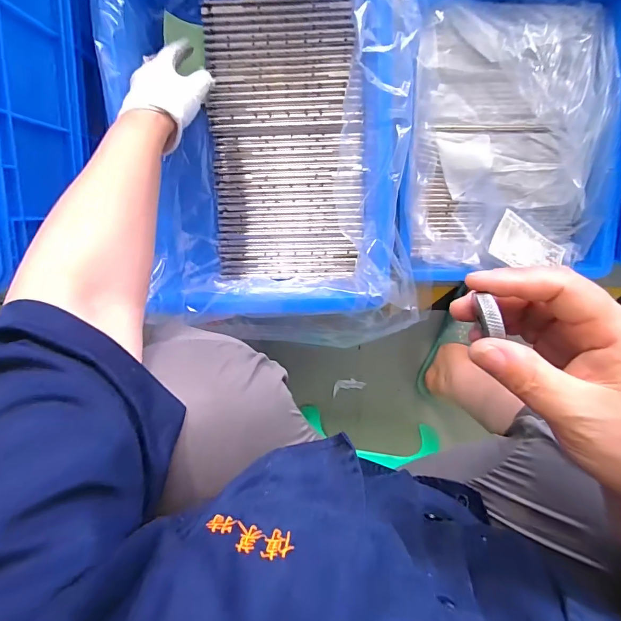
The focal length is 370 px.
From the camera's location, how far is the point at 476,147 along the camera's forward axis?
0.502 meters

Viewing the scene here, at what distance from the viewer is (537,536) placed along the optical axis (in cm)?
30.4

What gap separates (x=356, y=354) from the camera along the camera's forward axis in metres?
0.686

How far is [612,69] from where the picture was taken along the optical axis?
431mm

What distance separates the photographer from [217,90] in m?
0.461

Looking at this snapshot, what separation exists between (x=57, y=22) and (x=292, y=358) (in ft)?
1.779

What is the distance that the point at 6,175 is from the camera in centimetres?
33.0

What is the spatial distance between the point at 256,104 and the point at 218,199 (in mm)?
138

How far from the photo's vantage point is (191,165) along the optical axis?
19.77 inches

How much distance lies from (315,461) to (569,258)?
0.491 meters

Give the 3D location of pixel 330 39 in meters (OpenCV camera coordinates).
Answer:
(0.026, -0.349, 0.434)

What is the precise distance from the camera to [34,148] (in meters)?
0.361

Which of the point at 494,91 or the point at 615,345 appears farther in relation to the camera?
the point at 494,91

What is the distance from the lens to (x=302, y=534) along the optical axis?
208 mm

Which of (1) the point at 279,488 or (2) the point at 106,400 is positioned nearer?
(2) the point at 106,400

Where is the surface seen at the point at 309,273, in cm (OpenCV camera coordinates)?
(0.0, -5.7, 52.5)

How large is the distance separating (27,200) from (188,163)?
0.649ft

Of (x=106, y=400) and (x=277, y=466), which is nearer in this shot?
(x=106, y=400)

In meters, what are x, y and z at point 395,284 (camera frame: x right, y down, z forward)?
(0.101, -0.033, 0.423)

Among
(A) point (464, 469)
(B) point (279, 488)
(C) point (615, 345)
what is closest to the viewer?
(C) point (615, 345)

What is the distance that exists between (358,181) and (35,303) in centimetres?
37.4

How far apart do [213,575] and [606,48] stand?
690 millimetres

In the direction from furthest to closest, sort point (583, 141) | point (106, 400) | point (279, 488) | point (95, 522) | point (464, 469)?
point (583, 141) → point (464, 469) → point (279, 488) → point (106, 400) → point (95, 522)
